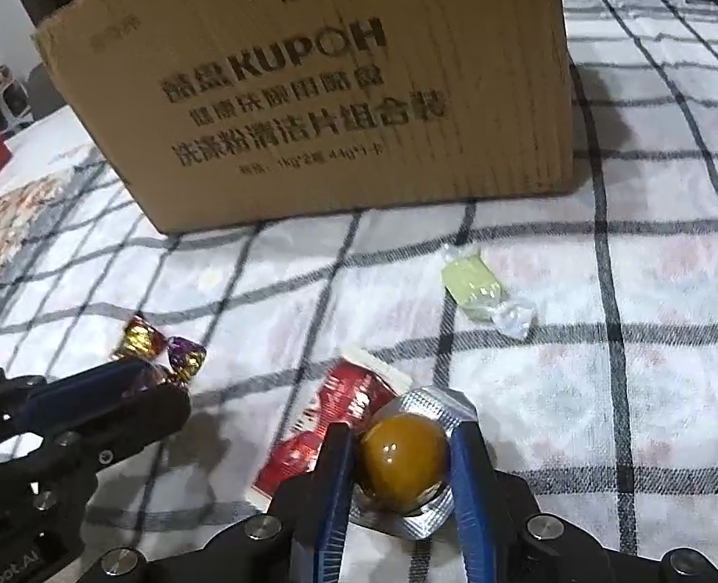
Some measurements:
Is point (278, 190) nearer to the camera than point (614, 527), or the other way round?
point (614, 527)
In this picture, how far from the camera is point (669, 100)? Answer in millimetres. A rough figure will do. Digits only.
222
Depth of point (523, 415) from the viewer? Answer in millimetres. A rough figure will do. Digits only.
144
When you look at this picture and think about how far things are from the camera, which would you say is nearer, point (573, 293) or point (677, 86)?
point (573, 293)
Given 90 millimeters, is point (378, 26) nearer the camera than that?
No
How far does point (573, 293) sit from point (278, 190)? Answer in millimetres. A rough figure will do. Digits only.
144
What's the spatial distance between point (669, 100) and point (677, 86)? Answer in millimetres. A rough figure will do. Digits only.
22
